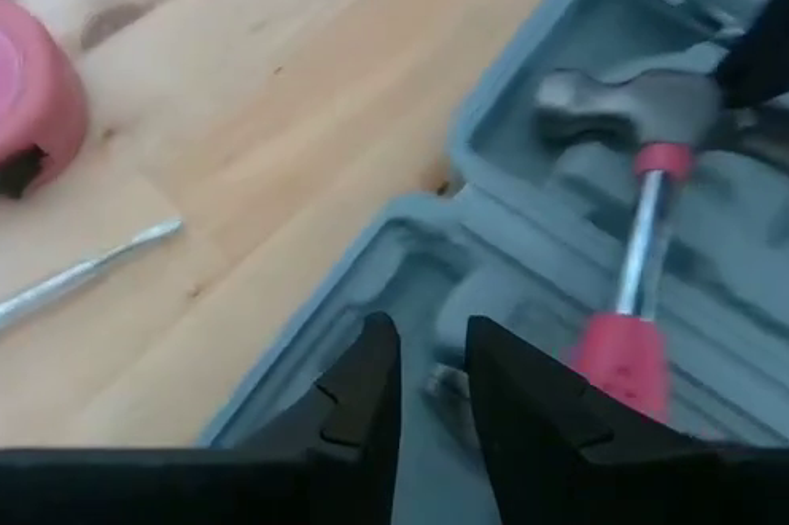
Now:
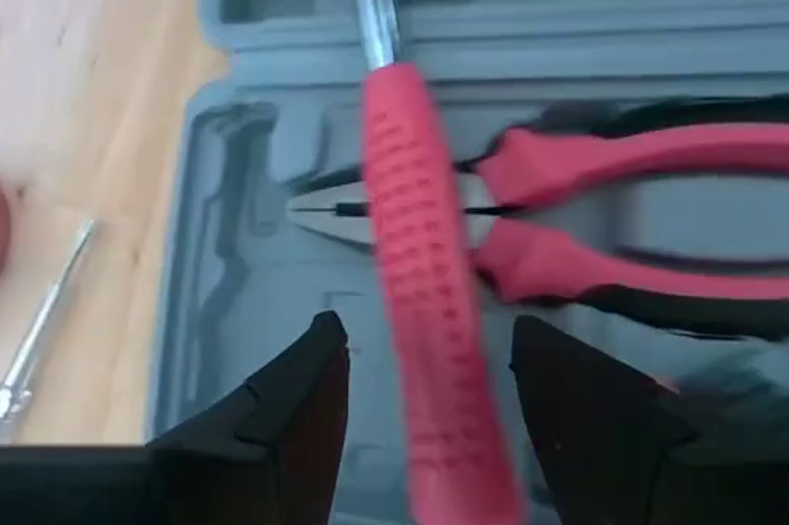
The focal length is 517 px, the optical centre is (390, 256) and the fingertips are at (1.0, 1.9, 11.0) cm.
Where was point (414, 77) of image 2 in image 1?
[660, 351]
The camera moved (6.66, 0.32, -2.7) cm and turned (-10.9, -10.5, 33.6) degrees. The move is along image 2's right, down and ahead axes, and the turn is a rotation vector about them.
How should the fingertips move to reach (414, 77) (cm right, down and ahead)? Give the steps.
Same point in image 1: (660, 351)
Lens distortion: small
Corrected for the turn = (660, 351) rotated by (10.9, 10.5, -33.6) degrees = (774, 45)
Disparity in x = 774 - 414 = 360 px
Pixels from centre = 774 - 390 = 384 px
Depth = (focal length * move right - pixels from centre * move ahead) / disparity = (517 * 6.66 - 384 * (-2.7)) / 360 = (3443.22 - (-1036.8)) / 360 = 4480.02 / 360 = 12.4 cm
Right of the camera = (x - centre x) * depth / focal length = (414 - 390) * 12.4 / 517 = 0.6 cm
Down from the camera = (y - centre y) * depth / focal length = (77 - 256) * 12.4 / 517 = -4.3 cm
From the fingertips = (right, down, depth) - fingertips = (0.6, -4.3, 12.4) - (1.0, 1.9, 11.0) = (-0.4, -6.2, 1.4) cm
Would closing now pinch that exact spot? no
